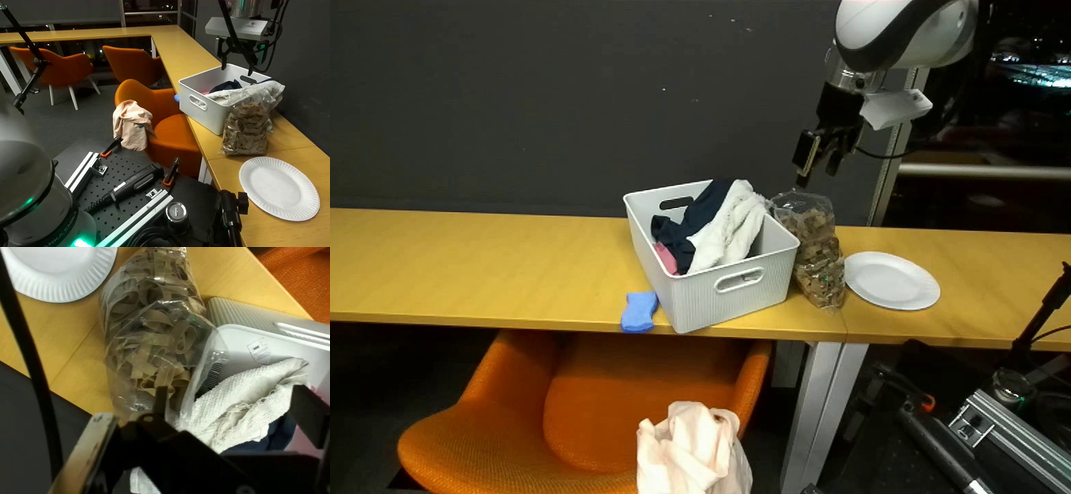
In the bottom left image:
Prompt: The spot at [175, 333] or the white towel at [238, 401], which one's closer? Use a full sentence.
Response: Between the spot at [175, 333] and the white towel at [238, 401], the nearer to the camera turns out to be the spot at [175, 333].

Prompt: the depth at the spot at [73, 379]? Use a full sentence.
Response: Along the camera's viewing axis, the spot at [73, 379] is 54.2 centimetres out.

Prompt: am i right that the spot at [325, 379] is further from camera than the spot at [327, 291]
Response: No.

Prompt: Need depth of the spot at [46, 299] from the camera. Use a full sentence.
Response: The depth of the spot at [46, 299] is 44.6 centimetres.

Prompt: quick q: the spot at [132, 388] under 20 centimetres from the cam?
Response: No.

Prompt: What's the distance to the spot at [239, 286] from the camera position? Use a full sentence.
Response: From where the picture was taken, the spot at [239, 286] is about 40.4 centimetres away.

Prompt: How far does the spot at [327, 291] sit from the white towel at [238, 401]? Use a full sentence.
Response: The Euclidean distance from the white towel at [238, 401] to the spot at [327, 291] measures 50.0 centimetres.

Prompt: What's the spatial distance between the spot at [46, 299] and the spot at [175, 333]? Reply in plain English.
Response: Straight-line distance, the spot at [46, 299] to the spot at [175, 333]: 28.4 centimetres.

